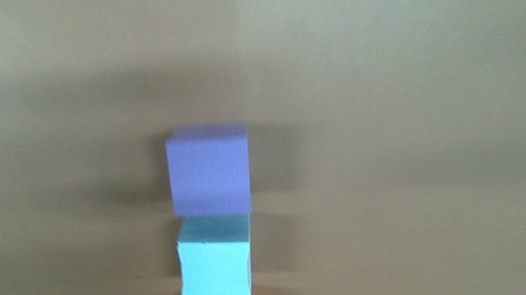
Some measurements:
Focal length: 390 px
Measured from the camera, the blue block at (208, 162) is 11.1 inches away.
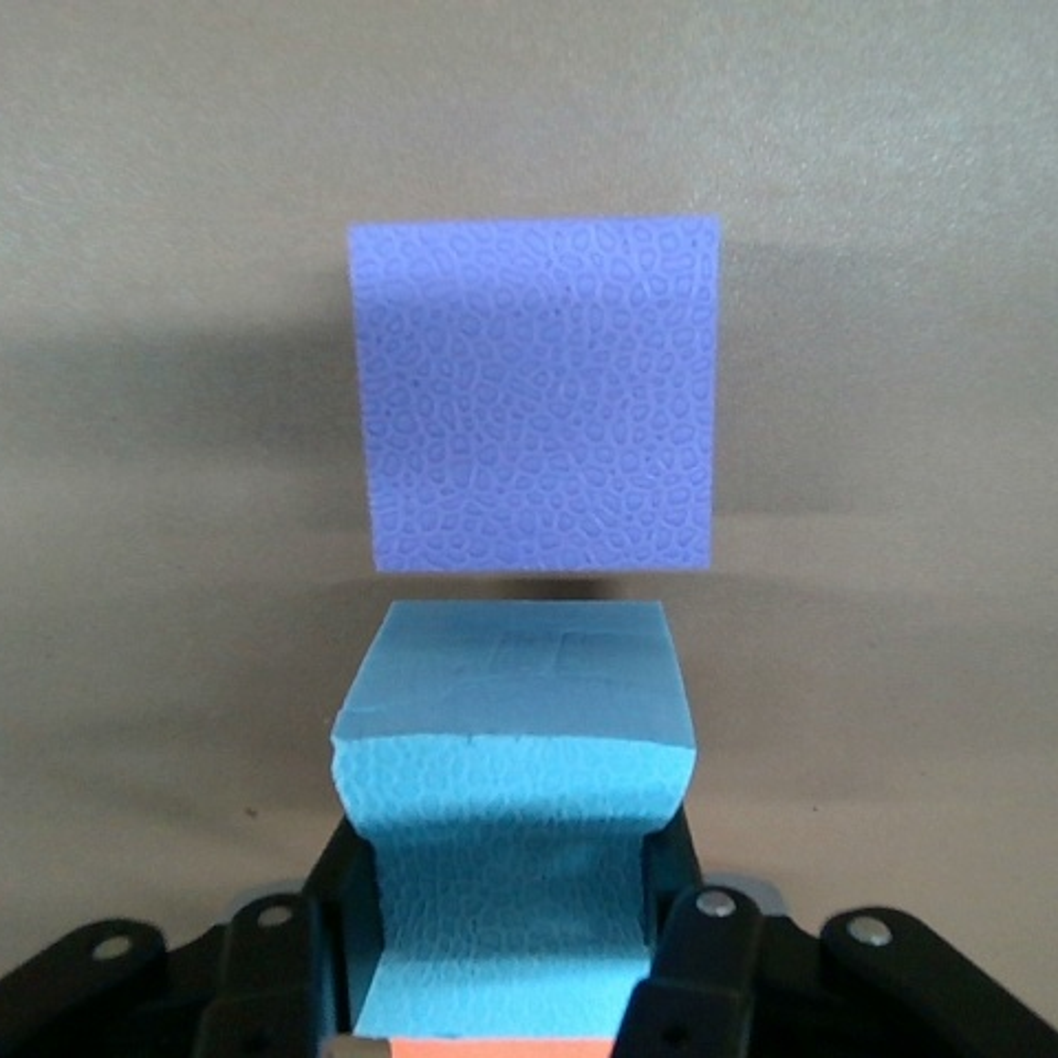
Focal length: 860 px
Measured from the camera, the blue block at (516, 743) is 5.1 inches away.
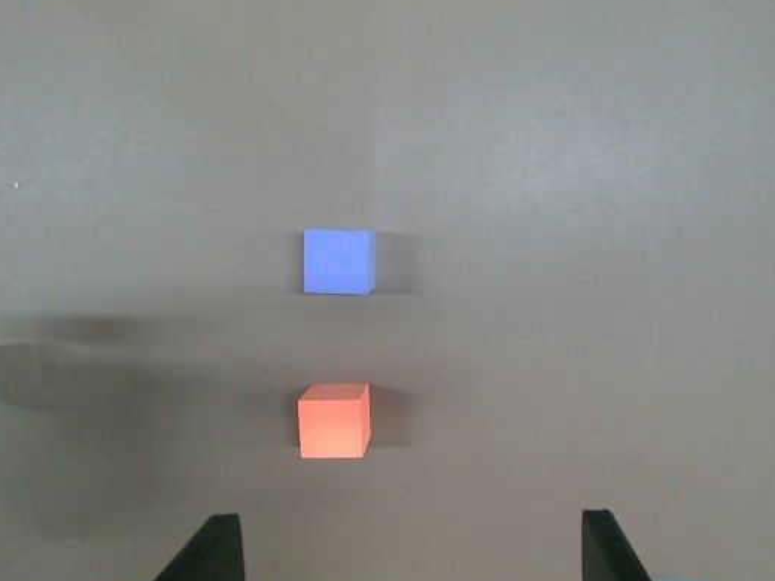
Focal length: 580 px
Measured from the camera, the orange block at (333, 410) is 22.4 inches away.
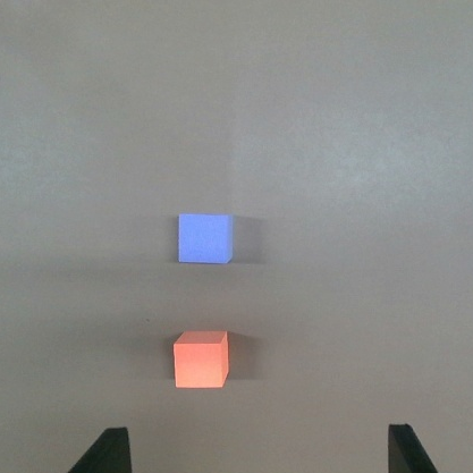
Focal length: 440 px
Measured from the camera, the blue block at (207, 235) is 21.4 inches away.
